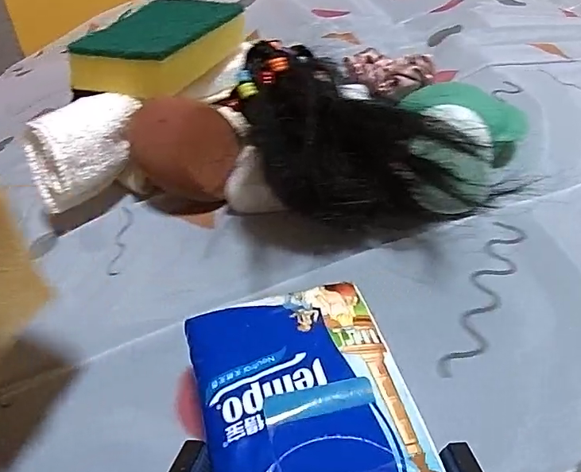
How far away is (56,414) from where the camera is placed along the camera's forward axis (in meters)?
0.16

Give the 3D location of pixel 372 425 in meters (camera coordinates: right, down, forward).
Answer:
(0.018, 0.041, 0.101)

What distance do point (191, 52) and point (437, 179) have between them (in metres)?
0.17

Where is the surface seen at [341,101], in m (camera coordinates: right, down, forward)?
(0.018, -0.051, 0.178)

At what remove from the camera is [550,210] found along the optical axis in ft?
0.59

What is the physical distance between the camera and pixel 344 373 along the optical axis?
113mm

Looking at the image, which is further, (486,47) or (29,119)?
(29,119)

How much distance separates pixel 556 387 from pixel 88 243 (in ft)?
0.73

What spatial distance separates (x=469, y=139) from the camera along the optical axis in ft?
0.53

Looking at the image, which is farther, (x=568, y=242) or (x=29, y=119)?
(x=29, y=119)

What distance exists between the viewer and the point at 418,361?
0.14 meters

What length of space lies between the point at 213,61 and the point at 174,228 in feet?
0.38

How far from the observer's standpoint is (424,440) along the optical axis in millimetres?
98

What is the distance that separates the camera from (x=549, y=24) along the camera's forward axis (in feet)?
1.10

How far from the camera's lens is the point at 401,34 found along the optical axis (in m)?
0.36

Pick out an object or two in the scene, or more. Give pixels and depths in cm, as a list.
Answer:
- tissue pack (319,427): 10.2 cm

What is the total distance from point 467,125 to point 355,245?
6.9cm

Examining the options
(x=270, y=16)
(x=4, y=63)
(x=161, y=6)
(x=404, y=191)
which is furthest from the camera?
(x=4, y=63)
